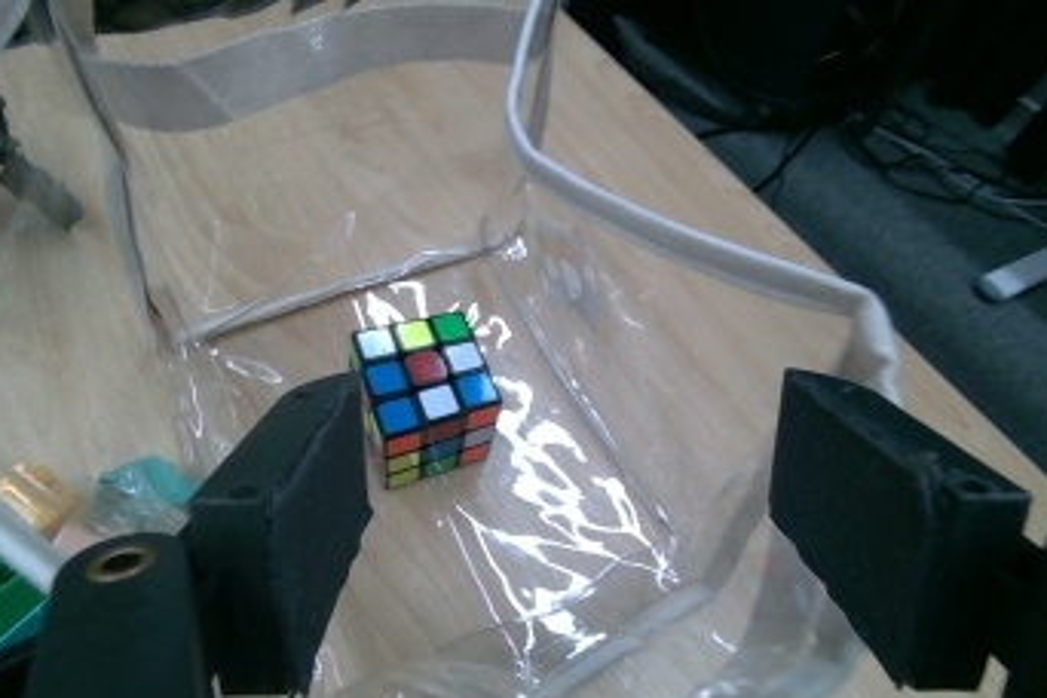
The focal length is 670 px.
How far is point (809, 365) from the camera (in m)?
0.412
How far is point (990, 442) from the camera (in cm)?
40.2
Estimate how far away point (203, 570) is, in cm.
6.6
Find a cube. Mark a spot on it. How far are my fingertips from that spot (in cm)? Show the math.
Where the fingertips would meet: at (566, 407), depth ≈ 11.2 cm
Cube: at (430, 396), depth ≈ 29.1 cm
Ahead = object depth - fingertip depth = 29.1 - 11.2 = 17.9 cm
Right of the fingertips ≈ -4.5 cm
Down from the fingertips ≈ 0.6 cm
Distance = sqrt(ahead^2 + right^2 + down^2) = sqrt(17.9^2 + (-4.5)^2 + 0.6^2) = 18.5 cm
